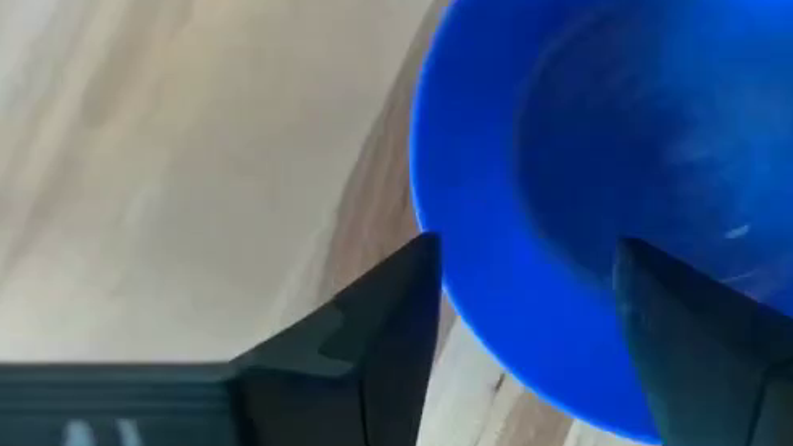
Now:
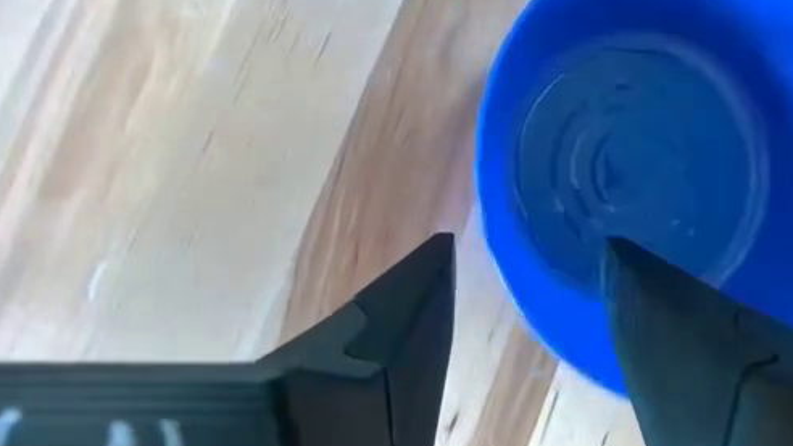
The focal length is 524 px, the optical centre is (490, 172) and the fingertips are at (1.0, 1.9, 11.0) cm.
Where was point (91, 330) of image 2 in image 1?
[118, 279]
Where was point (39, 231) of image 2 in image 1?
[76, 155]
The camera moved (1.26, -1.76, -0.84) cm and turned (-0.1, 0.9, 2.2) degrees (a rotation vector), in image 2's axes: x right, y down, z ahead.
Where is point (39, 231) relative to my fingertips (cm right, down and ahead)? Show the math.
Same point in image 1: (76, 155)
Lens distortion: small
Without the rotation = (76, 155) rotated by (0.1, -0.9, -2.2) degrees = (62, 170)
Parallax in y = 170 - 231 = -61 px
Pixels from centre = 170 - 172 = -2 px
Depth = (focal length · move down - pixels from centre · move ahead) / parallax = (524 · (-1.76) - (-2) · (-0.84)) / (-61) = (-922.24 - 1.68) / (-61) = -923.92 / (-61) = 15.1 cm
Right of the camera ≈ -13.2 cm
Down from the camera ≈ 1.7 cm
From the fingertips = (right, down, depth) - fingertips = (-13.2, 1.7, 15.1) - (1.0, 1.9, 11.0) = (-14.2, -0.2, 4.1) cm
Is that point where the fingertips would close? no
